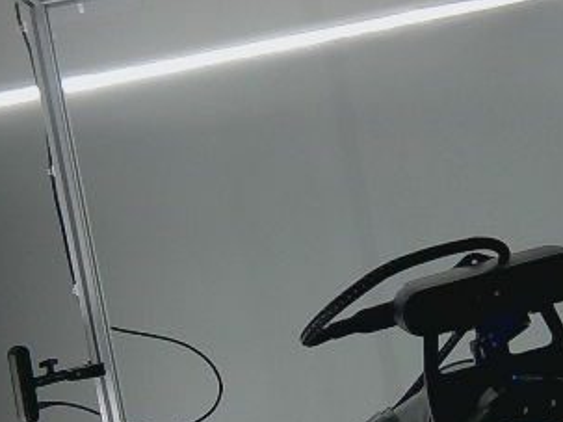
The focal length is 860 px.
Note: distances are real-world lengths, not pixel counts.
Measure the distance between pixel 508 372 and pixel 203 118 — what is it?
1.599 m

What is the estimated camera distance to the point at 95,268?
4.764 ft

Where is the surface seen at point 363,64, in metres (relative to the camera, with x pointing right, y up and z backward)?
(0.177, 0.314, -1.886)

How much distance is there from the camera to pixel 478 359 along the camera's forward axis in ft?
1.267

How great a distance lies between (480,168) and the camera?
1858mm

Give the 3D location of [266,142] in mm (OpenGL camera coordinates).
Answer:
(-30, 147, -1900)

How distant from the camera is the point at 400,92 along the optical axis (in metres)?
1.877

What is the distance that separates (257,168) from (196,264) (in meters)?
0.247

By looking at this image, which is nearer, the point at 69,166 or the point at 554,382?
the point at 554,382

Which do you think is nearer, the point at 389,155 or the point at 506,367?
the point at 506,367

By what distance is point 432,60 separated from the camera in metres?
1.871

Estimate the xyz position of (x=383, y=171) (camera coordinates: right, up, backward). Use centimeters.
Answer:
(22.1, 8.5, -187.4)

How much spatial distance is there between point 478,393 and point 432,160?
152.5 centimetres

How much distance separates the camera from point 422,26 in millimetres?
1872

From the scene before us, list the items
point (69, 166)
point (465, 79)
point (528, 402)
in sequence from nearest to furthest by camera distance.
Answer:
point (528, 402)
point (69, 166)
point (465, 79)

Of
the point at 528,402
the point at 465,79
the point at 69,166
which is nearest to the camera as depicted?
the point at 528,402

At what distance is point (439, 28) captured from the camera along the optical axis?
186.9 cm

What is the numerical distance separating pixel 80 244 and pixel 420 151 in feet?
2.576

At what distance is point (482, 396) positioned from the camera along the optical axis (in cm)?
36.6

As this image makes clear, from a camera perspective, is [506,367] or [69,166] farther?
[69,166]

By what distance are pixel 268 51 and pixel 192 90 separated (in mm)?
184

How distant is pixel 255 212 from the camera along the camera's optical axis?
189.0 cm

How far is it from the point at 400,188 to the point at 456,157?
0.139m
